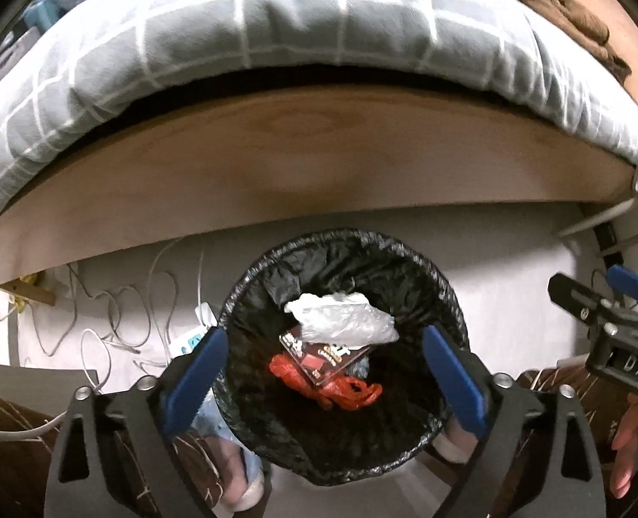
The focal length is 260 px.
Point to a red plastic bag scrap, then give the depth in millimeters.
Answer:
(326,383), 346 millimeters

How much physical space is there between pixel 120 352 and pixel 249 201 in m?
0.538

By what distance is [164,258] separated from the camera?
0.530 m

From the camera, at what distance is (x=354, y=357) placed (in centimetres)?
35.0

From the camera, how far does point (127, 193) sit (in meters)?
0.184

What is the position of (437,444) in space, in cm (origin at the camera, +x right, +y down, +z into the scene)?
(20.2, 31.8, 32.9)

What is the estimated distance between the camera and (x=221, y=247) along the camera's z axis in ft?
1.782

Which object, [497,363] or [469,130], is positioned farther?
[497,363]

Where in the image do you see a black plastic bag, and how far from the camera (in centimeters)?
[436,287], 27.3 centimeters

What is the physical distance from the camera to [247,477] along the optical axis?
1.002 ft

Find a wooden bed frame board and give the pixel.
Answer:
[308, 160]

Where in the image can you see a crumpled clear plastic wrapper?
(347,318)

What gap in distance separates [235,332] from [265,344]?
0.323 feet

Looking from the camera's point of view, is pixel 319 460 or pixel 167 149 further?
pixel 319 460

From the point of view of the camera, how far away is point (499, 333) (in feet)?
1.665

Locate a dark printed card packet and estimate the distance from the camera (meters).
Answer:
[322,355], 0.349 meters

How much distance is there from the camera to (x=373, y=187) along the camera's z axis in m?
0.257

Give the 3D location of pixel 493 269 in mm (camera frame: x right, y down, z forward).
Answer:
(442, 25, 552)

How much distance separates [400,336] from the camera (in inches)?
14.56

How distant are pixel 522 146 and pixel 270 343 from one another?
0.420m

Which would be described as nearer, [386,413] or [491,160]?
[491,160]

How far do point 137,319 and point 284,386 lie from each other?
392 millimetres
